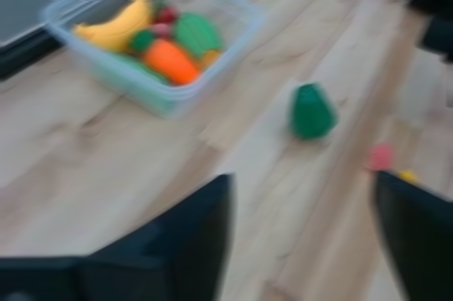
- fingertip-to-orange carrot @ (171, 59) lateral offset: 11 cm to the left.
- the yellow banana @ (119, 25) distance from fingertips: 35 cm.
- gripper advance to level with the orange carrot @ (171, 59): 28 cm.
